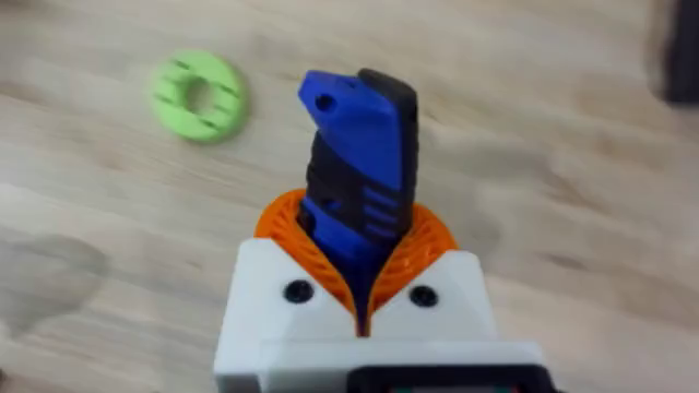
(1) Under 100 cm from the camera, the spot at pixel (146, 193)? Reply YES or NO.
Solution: YES
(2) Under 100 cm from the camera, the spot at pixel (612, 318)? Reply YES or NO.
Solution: YES
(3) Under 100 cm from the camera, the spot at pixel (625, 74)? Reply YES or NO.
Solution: YES
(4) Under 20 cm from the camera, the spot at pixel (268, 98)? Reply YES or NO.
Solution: NO
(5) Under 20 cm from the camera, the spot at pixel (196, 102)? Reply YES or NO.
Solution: NO
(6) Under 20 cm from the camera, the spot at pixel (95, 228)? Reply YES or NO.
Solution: NO
